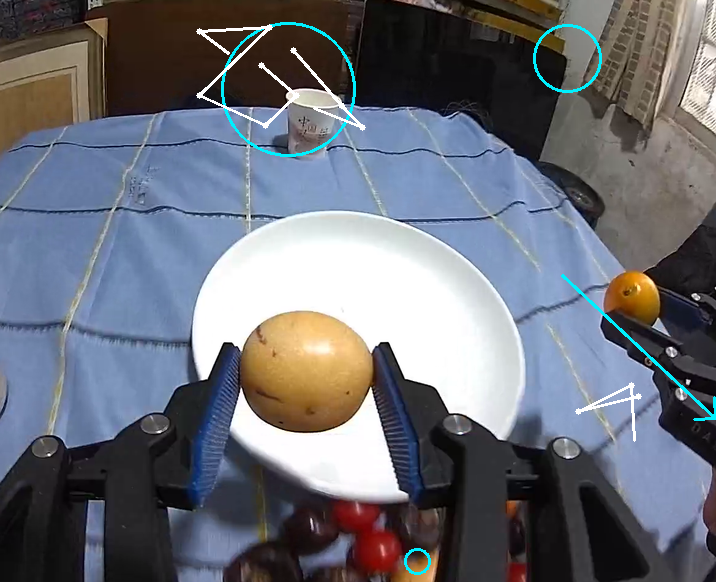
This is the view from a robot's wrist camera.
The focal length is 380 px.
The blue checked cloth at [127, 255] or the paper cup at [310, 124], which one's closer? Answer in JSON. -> {"value": "blue checked cloth"}
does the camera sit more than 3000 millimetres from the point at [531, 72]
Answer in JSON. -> {"value": false}
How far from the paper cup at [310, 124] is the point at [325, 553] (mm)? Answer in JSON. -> {"value_mm": 452}
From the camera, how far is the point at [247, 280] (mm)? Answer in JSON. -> {"value_mm": 293}
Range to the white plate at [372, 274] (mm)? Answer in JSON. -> {"value_mm": 349}
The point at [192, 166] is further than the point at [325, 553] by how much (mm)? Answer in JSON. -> {"value_mm": 229}
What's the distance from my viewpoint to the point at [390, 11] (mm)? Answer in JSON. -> {"value_mm": 987}
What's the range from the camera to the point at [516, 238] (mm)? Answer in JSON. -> {"value_mm": 435}
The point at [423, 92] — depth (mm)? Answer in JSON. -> {"value_mm": 1232}
